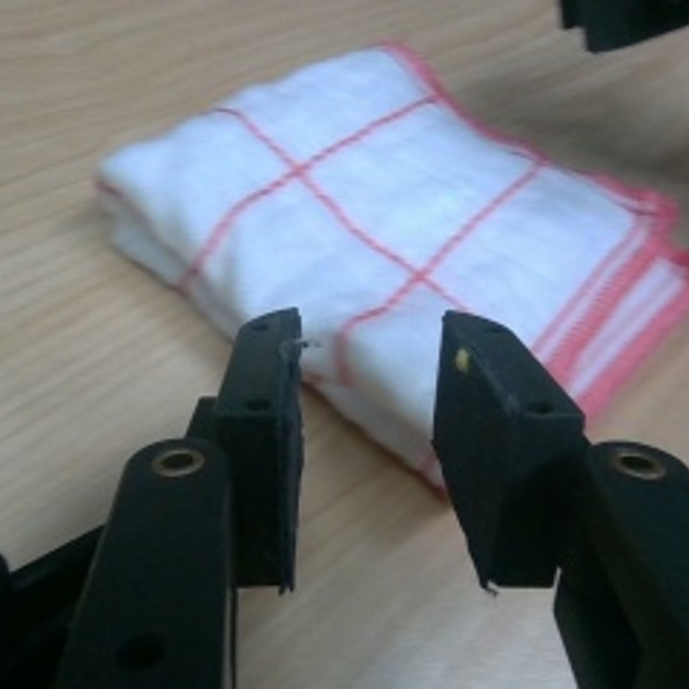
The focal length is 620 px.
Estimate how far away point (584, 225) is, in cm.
18.9
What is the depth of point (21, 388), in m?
0.145
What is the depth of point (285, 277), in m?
0.158
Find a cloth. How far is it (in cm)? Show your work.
Position in the image: (380, 228)
Edge pixels: (218, 107), (616, 389)
Span in the image = sqrt((616 - 218)^2 + (389 - 107)^2) = 488 px
Real span: about 13.8 cm
Depth = focal length * real span / span in the image = 620 * 13.8 / 488 = 17.5 cm
